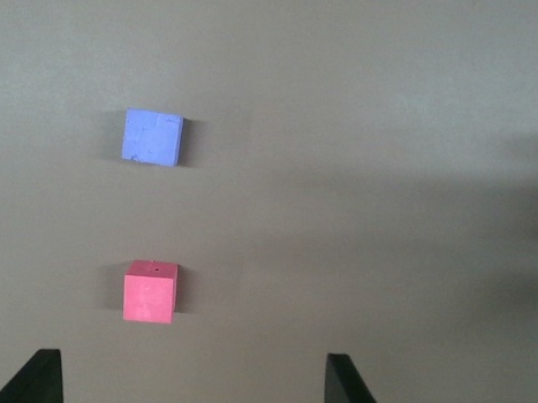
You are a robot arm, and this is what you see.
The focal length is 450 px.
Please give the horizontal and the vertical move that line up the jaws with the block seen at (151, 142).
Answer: To face the block seen at (151, 142) head-on, the hand should translate 72 mm left and 109 mm up.
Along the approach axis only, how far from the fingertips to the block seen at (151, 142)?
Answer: Moving straight along its axis, the tool tip reaches the level of the block seen at (151, 142) after 360 mm.
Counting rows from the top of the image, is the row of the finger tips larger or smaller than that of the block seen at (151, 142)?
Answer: The row number is larger for the finger tips.
